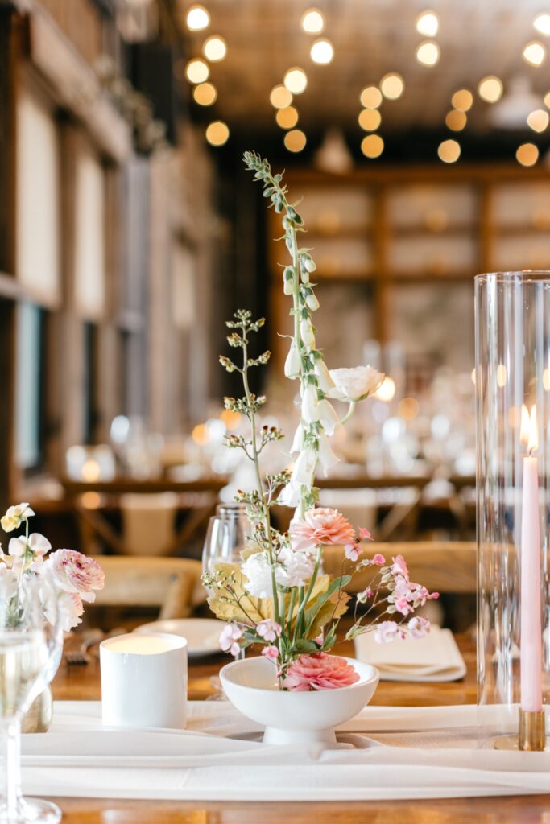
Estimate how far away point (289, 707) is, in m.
0.965
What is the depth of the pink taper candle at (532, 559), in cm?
99.9
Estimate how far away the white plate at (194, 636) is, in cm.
153.4
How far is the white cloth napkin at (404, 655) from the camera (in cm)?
141.6
